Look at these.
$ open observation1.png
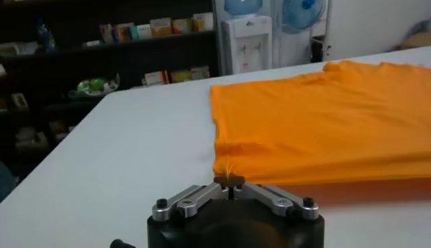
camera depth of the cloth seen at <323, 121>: 0.38 metres.
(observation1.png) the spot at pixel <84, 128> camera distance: 0.48 metres.
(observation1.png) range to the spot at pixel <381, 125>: 0.35 metres.
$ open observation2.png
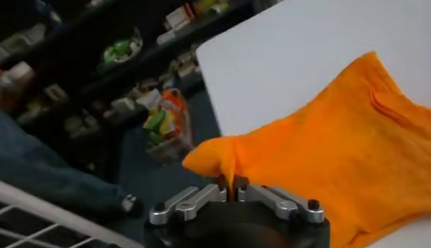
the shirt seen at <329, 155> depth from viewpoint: 0.26 metres.
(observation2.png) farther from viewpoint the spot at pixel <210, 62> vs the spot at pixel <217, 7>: The spot at pixel <217, 7>.
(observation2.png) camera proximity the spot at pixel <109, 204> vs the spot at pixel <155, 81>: The spot at pixel <109, 204>.
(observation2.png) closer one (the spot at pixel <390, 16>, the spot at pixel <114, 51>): The spot at pixel <390, 16>.
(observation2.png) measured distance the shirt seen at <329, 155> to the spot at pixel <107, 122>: 1.80 metres.
